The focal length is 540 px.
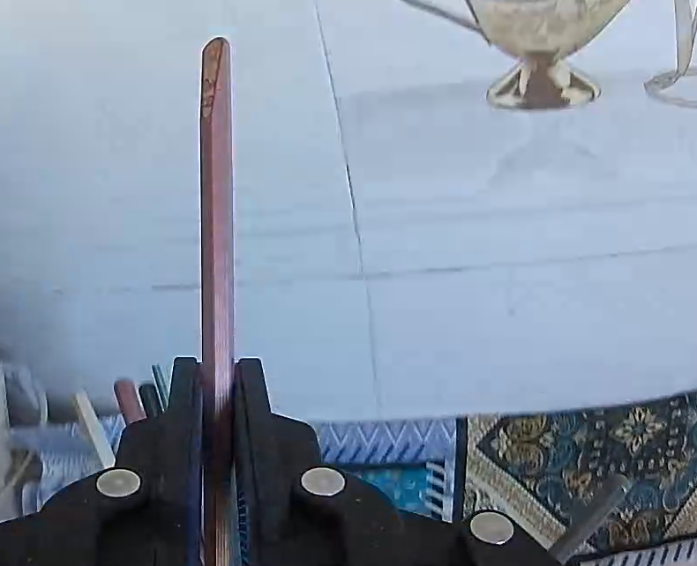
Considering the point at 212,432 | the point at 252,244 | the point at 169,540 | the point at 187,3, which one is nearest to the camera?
the point at 169,540

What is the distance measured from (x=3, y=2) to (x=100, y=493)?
0.270 meters

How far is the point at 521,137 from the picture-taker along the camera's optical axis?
0.787ft

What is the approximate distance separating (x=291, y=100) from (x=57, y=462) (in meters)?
0.232

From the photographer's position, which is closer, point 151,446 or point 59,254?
point 151,446

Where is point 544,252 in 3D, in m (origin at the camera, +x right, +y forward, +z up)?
(0.103, 0.270, 0.014)

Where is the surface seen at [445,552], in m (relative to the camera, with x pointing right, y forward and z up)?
(0.016, 0.073, -0.039)

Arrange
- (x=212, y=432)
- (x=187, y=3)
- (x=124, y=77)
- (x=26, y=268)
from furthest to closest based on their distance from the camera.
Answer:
(x=26, y=268) → (x=124, y=77) → (x=187, y=3) → (x=212, y=432)

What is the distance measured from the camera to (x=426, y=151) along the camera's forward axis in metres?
0.248

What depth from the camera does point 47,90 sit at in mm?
242

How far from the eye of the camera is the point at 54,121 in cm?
25.2

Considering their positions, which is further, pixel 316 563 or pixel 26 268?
pixel 26 268

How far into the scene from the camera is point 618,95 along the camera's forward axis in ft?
0.733

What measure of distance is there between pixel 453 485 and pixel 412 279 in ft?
0.479

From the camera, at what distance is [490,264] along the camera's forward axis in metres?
0.277

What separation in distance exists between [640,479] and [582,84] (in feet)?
0.820

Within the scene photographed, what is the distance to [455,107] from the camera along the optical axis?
0.236m

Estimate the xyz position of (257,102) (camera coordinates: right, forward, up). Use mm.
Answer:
(-41, 242, 84)

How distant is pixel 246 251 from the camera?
0.286 m

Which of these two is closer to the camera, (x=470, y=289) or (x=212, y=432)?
(x=212, y=432)

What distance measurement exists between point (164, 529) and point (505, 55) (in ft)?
0.737

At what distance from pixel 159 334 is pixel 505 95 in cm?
24.3

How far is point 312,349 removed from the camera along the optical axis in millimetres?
318
